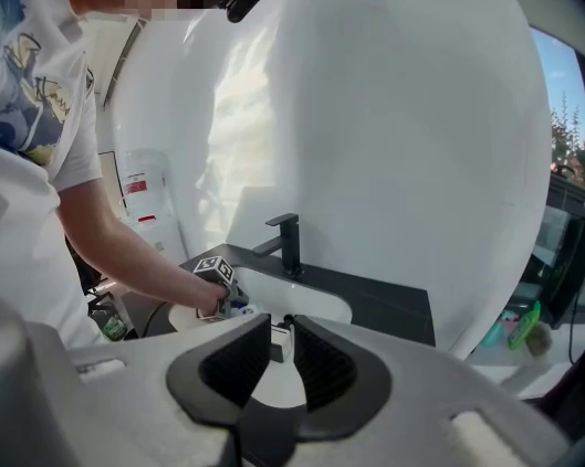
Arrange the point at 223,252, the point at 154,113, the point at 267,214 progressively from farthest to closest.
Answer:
the point at 154,113
the point at 223,252
the point at 267,214

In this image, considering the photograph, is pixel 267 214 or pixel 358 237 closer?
pixel 358 237

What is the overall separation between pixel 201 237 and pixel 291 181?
65.7cm

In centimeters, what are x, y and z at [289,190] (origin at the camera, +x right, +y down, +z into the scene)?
(-1.0, -13.2, 50.3)

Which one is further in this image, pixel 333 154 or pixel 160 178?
pixel 160 178

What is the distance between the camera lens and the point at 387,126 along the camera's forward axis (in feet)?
1.052

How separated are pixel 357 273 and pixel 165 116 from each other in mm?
1245

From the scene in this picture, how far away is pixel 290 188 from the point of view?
0.500 m

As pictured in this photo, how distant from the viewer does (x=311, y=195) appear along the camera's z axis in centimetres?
47.5

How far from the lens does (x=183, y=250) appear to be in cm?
99.7

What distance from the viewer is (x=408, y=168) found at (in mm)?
332

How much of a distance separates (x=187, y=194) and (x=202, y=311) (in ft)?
2.335

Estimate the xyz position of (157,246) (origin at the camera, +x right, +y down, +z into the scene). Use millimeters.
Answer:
(-820, 84, 845)

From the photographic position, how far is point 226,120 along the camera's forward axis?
1.706 ft

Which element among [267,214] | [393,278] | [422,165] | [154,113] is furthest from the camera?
[154,113]

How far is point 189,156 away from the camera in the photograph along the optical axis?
68.8 centimetres

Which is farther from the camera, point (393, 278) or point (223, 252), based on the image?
point (223, 252)

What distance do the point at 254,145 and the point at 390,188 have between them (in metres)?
0.426

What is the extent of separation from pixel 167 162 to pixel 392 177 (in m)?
1.135

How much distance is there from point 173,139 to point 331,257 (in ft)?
3.272

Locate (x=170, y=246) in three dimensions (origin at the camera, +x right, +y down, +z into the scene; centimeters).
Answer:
(-77.6, 8.8, 92.0)

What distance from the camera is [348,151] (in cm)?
38.4

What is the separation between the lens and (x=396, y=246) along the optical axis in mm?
404
